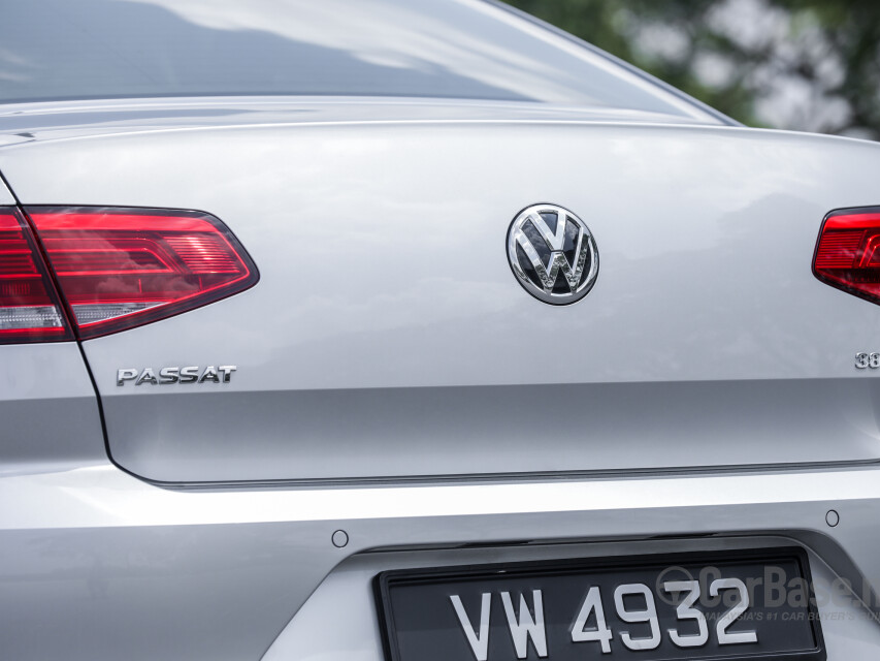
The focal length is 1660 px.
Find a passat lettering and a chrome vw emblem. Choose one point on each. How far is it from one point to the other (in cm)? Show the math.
Passat lettering: at (176, 375), depth ≈ 176.0 cm
Chrome vw emblem: at (552, 254), depth ≈ 184.3 cm
Gap across the image ≈ 42.1 cm
Depth gap = 184.3 - 176.0 = 8.3 cm
Total distance = √(gap across the image² + depth gap²) = √(42.1² + 8.3²) = 42.9 cm
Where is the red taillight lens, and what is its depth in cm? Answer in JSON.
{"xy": [139, 262], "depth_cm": 177.1}
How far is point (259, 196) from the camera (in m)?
1.799
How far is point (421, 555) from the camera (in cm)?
182.4
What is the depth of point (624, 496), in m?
1.874
